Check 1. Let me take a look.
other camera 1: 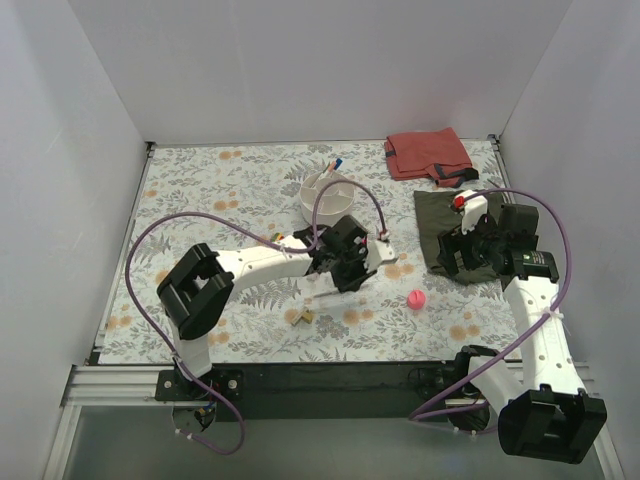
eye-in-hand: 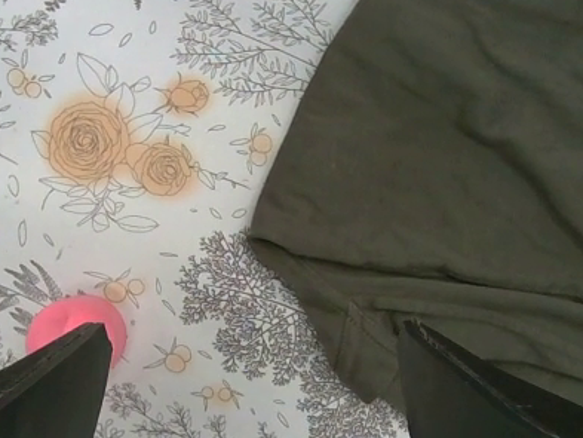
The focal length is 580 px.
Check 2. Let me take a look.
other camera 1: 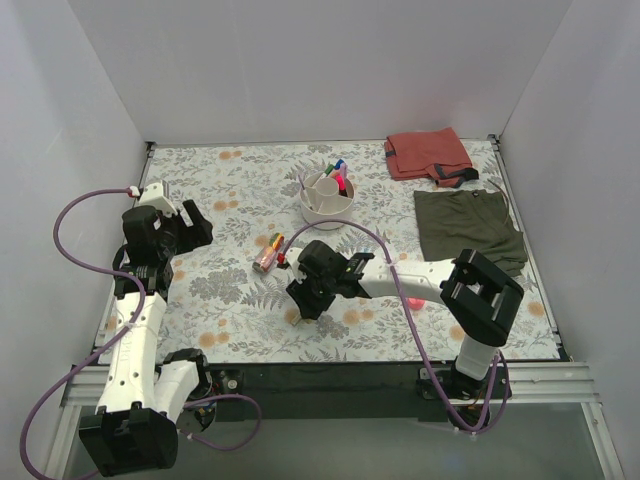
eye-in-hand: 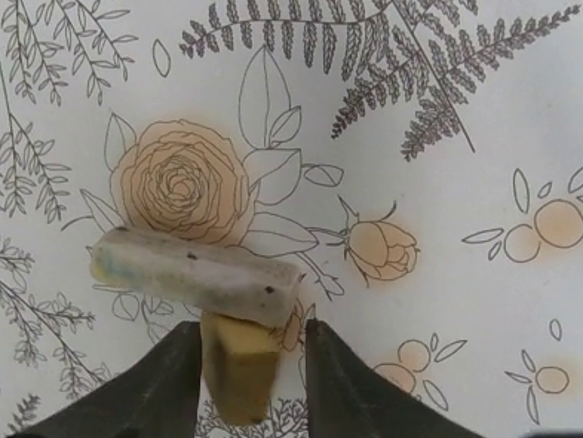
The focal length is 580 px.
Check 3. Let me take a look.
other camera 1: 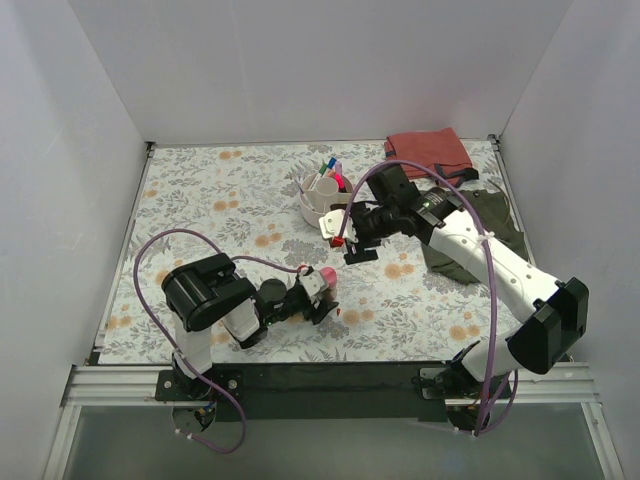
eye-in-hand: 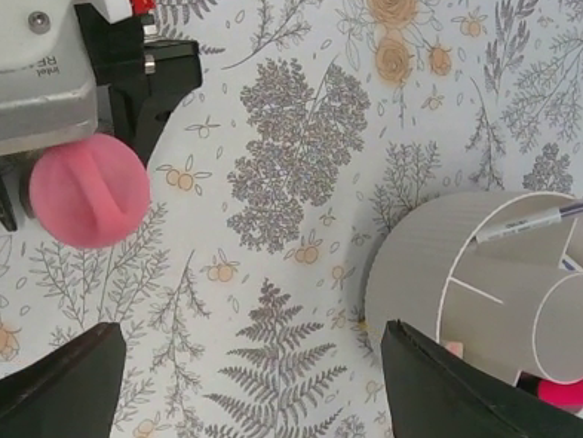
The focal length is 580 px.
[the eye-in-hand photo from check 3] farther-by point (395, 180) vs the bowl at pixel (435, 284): 92 mm.
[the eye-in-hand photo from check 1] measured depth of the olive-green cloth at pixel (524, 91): 291 mm.
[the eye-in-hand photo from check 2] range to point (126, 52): 157 mm.
